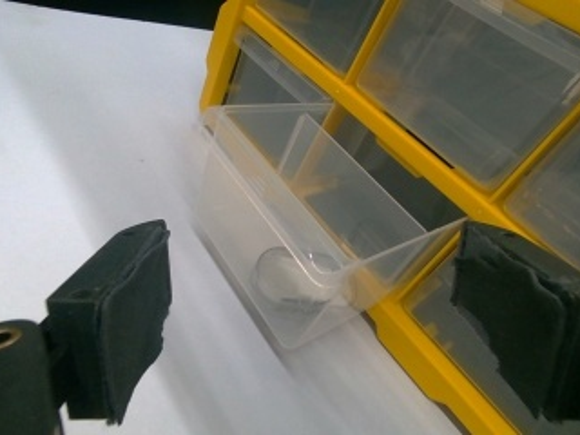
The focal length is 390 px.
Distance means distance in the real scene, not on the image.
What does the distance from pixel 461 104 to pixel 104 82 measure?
12.66 inches

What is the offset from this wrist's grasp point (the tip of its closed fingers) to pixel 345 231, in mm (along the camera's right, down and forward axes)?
(30, 0, 141)

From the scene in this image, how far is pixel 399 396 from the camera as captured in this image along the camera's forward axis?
249mm

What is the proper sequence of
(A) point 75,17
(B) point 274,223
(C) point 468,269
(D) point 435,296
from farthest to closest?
(A) point 75,17, (D) point 435,296, (B) point 274,223, (C) point 468,269

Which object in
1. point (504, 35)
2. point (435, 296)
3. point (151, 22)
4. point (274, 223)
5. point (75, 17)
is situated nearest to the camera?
point (274, 223)

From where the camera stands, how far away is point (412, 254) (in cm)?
21.4

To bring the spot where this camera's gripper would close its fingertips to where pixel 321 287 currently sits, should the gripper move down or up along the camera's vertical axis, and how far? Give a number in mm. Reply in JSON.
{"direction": "down", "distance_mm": 23}

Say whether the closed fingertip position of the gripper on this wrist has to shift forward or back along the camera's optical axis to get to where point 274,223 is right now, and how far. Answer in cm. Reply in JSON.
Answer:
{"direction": "forward", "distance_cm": 6.6}

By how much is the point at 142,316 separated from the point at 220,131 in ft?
0.472

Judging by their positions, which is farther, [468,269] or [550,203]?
[550,203]

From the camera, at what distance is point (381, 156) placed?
263 millimetres

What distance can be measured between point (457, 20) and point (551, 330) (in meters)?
0.197

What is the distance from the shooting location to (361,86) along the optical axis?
26.3cm

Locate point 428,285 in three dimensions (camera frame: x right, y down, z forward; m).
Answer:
(0.089, 0.044, 0.255)

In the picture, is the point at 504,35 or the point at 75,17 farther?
the point at 75,17

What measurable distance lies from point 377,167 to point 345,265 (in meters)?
0.123

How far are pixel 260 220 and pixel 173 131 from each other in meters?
0.197

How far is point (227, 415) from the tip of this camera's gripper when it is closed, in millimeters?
130

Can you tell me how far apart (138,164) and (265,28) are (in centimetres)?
14.6

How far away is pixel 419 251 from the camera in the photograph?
217 millimetres

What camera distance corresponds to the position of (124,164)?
30.1 centimetres

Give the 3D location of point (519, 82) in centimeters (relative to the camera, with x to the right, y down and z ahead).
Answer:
(11.4, -6.7, 19.9)

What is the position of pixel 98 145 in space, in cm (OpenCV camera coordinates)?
(-15.1, -5.7, 30.5)

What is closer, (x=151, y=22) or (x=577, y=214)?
(x=577, y=214)

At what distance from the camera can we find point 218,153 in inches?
7.93

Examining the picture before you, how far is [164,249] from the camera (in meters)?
0.087

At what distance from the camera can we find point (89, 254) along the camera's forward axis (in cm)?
23.2
